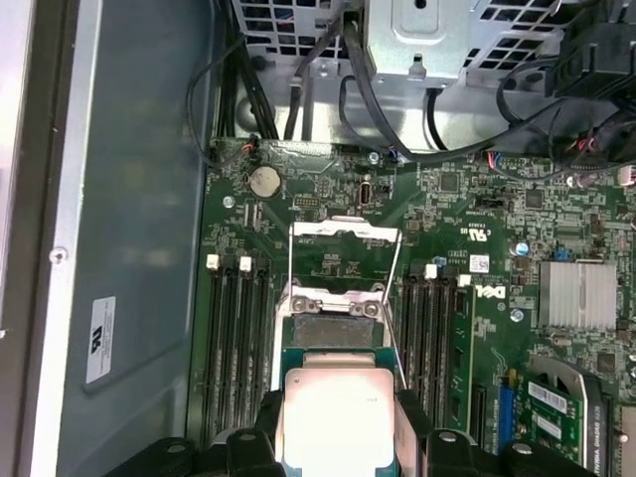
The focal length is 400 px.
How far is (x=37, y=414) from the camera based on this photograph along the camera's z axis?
0.349 ft

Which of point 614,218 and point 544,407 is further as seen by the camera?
point 614,218

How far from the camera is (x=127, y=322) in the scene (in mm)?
168

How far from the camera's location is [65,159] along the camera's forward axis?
0.365 feet

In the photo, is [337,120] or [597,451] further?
[337,120]

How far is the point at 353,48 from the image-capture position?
0.195m

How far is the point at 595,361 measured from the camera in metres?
0.257

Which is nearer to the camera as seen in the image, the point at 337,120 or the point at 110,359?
the point at 110,359

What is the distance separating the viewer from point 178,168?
0.218m

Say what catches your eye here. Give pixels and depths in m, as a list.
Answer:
- socket [336, 323]: 0.253 m
- cpu [338, 418]: 0.149 m

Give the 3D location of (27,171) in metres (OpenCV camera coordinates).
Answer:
(-0.082, -0.020, 0.110)

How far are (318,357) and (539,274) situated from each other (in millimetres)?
182

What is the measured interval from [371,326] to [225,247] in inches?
4.24

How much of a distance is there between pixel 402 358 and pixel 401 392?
0.108 m

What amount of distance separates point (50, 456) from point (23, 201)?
71 mm

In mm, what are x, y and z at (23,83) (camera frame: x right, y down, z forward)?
(-82, -45, 109)

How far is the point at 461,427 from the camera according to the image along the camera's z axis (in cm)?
22.8

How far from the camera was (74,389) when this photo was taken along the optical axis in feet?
0.428
